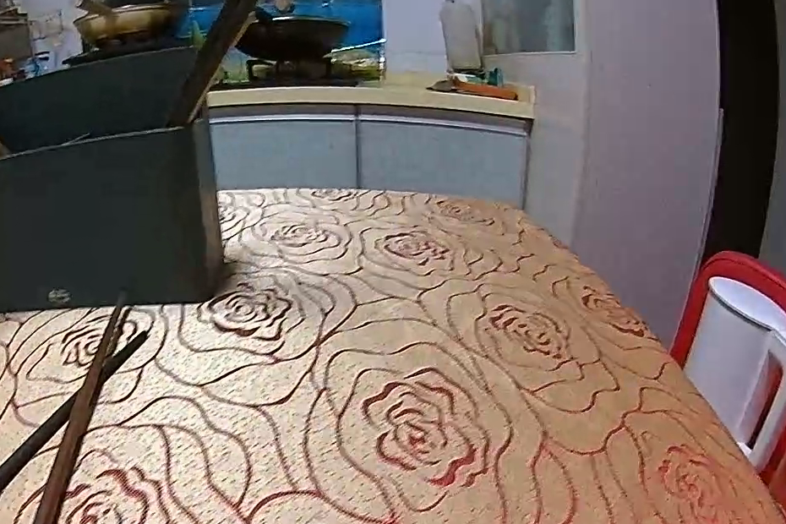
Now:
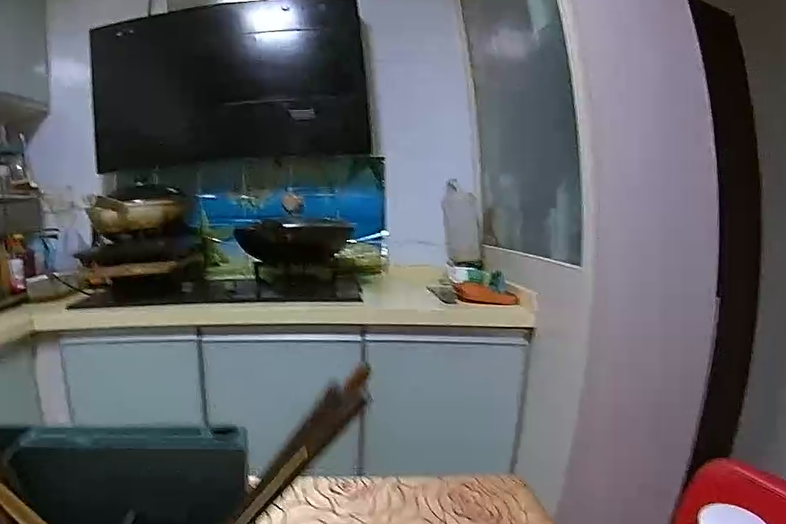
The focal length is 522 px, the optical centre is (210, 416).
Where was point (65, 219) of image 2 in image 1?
[55, 41]
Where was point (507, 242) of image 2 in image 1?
[506, 47]
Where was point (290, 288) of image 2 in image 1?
[283, 81]
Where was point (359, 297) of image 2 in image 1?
[353, 85]
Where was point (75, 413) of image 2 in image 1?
hidden
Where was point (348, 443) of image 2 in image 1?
hidden
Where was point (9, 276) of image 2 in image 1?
hidden
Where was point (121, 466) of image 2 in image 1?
[77, 86]
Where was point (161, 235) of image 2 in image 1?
[150, 38]
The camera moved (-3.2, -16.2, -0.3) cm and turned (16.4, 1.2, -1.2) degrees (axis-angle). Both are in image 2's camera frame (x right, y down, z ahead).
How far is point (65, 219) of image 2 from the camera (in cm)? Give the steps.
In image 1: (55, 41)
Lens distortion: too large to triangulate
Depth ≈ 169.0 cm
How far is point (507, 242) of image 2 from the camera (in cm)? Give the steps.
In image 1: (506, 47)
Lens distortion: too large to triangulate
Depth ≈ 114.8 cm
